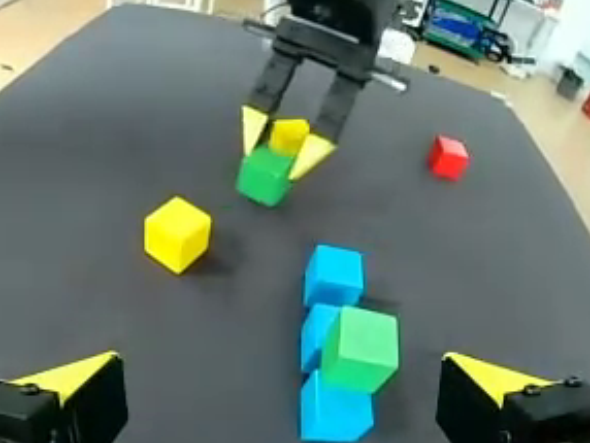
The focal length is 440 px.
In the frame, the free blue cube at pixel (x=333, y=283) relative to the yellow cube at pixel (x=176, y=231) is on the right.
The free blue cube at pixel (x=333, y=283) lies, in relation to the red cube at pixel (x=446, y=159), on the left side of it in the image.
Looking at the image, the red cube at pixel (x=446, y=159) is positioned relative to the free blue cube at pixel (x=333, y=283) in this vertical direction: up.
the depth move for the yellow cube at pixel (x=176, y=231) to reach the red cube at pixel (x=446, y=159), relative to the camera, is farther
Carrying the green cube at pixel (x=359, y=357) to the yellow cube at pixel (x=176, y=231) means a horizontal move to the left in the frame.
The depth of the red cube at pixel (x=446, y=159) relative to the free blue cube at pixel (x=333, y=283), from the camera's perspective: farther.
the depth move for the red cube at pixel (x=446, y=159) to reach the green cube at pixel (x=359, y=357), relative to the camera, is closer
